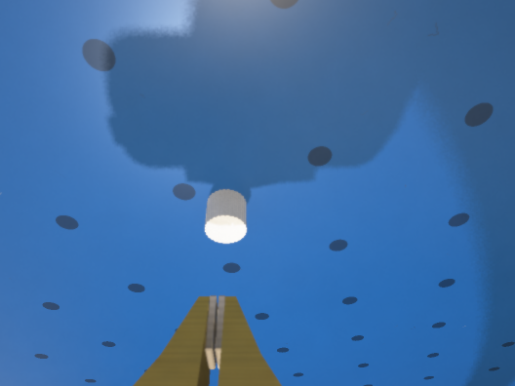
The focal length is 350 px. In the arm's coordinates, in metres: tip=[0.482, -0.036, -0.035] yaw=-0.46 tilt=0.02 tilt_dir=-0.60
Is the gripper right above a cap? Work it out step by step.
Cap: pixel (225, 216)
Going straight down, the gripper lands at: (222, 234)
Offset right in the picture ≈ 0.001 m
Offset up in the picture ≈ 0.011 m
Picture right, in the arm's axes = (cos(yaw), sin(yaw)) = (cos(-0.46), sin(-0.46)) = (0.896, -0.444)
Picture up, in the arm's axes = (-sin(yaw), cos(yaw)) = (0.444, 0.896)
Move = offset right × picture right + offset up × picture up = 0.001 × (0.896, -0.444) + 0.011 × (0.444, 0.896) = (0.006, 0.009) m
Target = tip + move = (0.482, -0.036) + (0.006, 0.009) = (0.488, -0.027) m
Distance to move = √(0.006² + 0.009²) = 0.011 m
Lined up (within 0.02 m)? 0.011 < 0.02, so yes
